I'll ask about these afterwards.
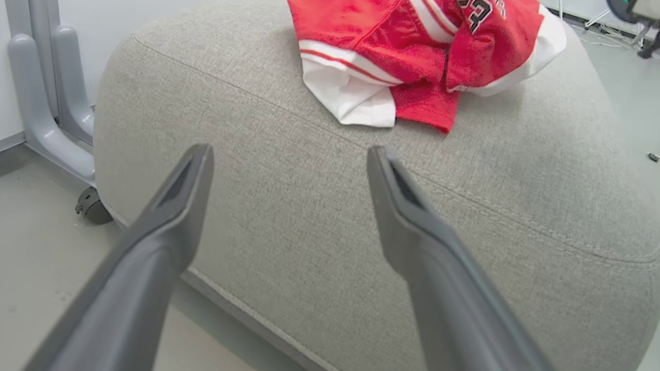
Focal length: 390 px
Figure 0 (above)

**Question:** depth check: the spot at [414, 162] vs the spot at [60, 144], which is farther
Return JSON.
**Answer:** {"estimate": "spot at [60, 144]"}

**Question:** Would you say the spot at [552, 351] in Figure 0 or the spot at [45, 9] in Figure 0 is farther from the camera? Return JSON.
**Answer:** {"estimate": "spot at [45, 9] in Figure 0"}

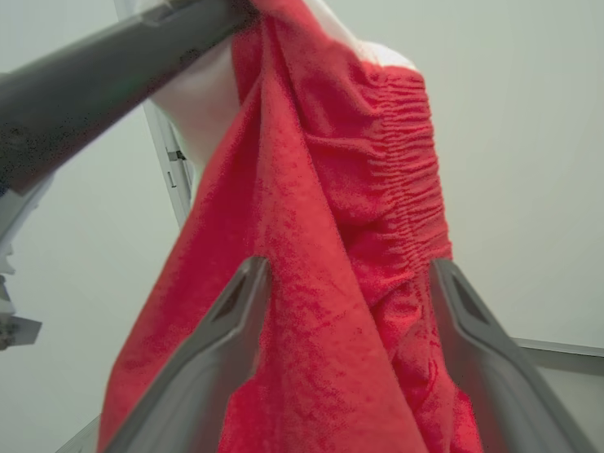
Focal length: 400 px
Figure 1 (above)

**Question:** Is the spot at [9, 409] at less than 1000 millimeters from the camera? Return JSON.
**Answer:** {"estimate": true}

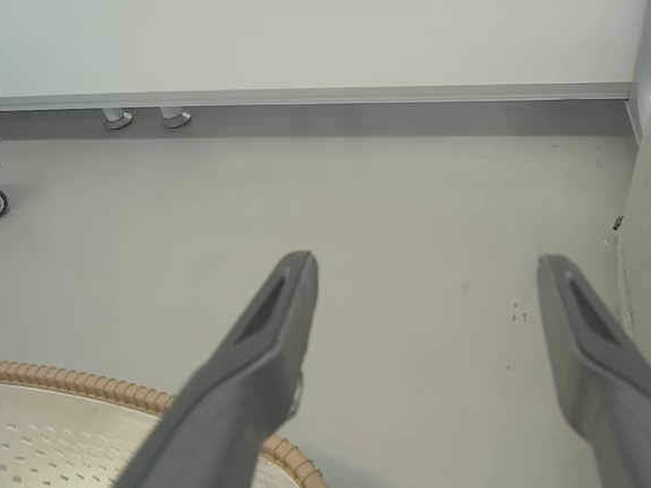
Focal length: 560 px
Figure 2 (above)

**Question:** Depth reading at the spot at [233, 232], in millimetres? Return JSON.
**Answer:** {"estimate_mm": 604}

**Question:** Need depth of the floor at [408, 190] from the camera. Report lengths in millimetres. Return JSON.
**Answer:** {"estimate_mm": 589}

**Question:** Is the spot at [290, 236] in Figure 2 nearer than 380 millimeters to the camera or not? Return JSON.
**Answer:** {"estimate": false}

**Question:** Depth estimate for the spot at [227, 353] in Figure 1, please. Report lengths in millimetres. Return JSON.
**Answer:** {"estimate_mm": 81}

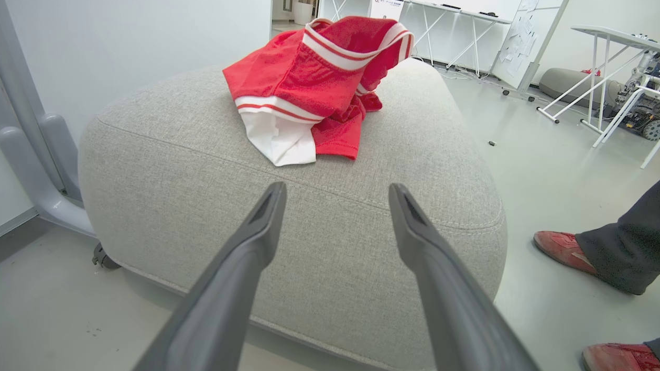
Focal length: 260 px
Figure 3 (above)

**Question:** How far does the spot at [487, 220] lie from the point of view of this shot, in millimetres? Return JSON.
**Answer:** {"estimate_mm": 253}

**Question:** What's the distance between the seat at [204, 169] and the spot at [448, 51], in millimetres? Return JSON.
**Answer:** {"estimate_mm": 3420}

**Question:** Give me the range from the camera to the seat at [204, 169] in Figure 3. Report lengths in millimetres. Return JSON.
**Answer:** {"estimate_mm": 261}

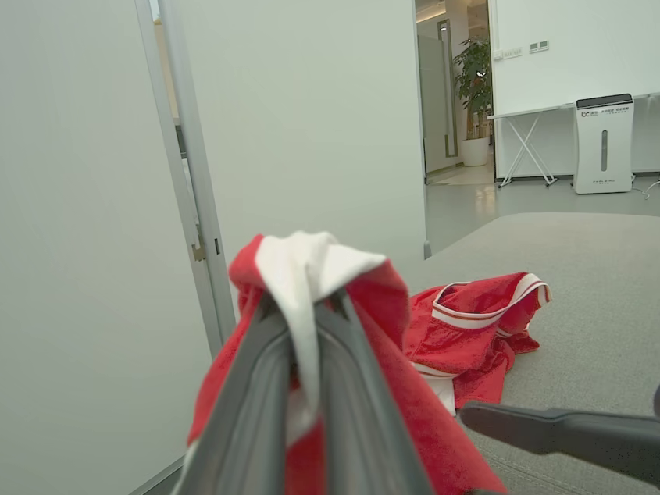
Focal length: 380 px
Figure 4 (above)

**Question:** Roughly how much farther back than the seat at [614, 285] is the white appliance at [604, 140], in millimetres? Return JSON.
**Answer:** {"estimate_mm": 1989}

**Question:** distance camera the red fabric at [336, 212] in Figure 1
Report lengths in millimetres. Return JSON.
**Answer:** {"estimate_mm": 117}

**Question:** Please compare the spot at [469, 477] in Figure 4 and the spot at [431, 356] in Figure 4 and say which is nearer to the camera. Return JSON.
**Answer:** {"estimate": "spot at [469, 477] in Figure 4"}

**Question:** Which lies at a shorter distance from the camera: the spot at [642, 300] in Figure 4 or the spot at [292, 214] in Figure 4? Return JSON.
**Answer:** {"estimate": "spot at [642, 300] in Figure 4"}

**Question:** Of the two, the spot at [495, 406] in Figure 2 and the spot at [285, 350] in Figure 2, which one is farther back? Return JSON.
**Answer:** {"estimate": "spot at [495, 406] in Figure 2"}

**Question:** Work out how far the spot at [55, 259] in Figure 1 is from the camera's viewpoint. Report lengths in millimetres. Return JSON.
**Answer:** {"estimate_mm": 689}

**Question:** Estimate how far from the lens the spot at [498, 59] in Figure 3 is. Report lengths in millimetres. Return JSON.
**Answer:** {"estimate_mm": 2827}

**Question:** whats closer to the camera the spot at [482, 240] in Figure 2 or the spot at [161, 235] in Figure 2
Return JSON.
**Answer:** {"estimate": "spot at [482, 240] in Figure 2"}

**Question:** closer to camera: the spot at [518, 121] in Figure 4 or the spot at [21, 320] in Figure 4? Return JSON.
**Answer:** {"estimate": "spot at [21, 320] in Figure 4"}

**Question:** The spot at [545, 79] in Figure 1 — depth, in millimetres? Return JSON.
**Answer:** {"estimate_mm": 593}

